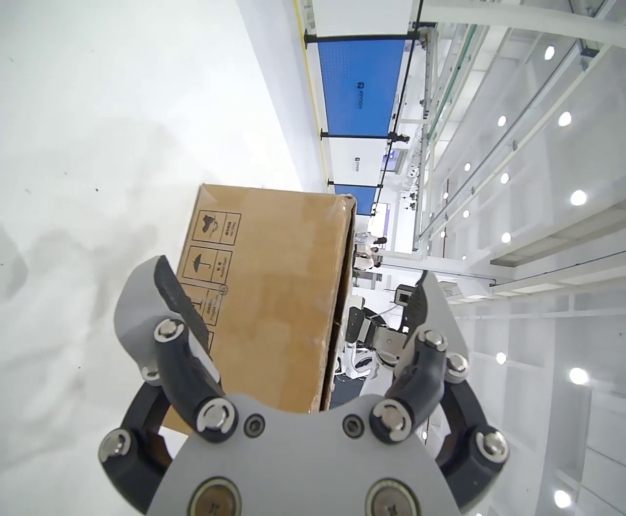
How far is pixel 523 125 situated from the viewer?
12.812ft

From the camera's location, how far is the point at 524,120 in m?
3.764

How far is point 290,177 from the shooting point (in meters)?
0.551

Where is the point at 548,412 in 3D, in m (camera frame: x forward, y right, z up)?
(3.557, 4.162, -2.527)

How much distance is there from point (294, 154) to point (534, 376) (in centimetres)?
568.7

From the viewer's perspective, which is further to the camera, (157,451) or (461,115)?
(461,115)

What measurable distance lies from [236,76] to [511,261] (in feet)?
21.760

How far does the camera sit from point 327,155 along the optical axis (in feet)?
13.542

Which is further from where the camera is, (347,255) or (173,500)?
(347,255)

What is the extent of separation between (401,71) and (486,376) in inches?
250.18

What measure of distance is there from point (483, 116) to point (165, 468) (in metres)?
7.603

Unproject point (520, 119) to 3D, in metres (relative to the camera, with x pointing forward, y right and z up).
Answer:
(3.793, 3.790, 2.549)

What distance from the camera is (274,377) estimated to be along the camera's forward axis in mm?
193

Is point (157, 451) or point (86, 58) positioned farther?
point (86, 58)

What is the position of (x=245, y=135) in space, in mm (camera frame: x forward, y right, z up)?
(321, -82, 180)

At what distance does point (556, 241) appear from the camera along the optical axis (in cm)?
386.6

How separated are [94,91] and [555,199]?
18.892ft

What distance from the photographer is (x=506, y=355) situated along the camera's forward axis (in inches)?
189.83

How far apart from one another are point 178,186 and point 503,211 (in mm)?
6598

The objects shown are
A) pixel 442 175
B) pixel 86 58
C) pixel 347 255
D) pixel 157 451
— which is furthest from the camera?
pixel 442 175

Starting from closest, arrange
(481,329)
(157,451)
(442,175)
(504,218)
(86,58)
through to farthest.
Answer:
1. (157,451)
2. (86,58)
3. (504,218)
4. (481,329)
5. (442,175)

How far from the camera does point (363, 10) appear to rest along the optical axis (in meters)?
2.056

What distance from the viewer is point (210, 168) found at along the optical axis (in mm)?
257
